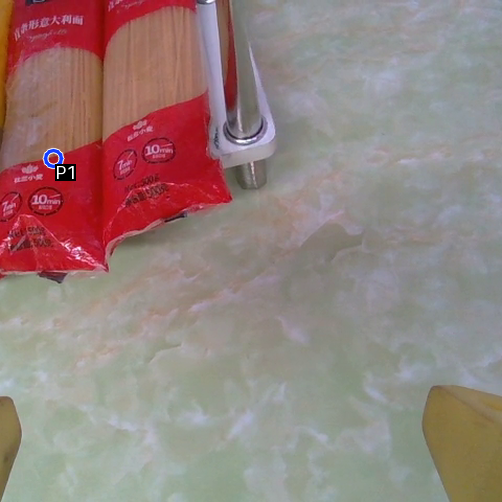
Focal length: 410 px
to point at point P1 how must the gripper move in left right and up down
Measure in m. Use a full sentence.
Relative to where the gripper currently aims, point P1 lies 0.107 metres left and 0.015 metres up.
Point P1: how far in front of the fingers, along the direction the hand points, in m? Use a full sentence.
The forward offset of point P1 from the gripper's fingertips along the approach axis is 0.202 metres.
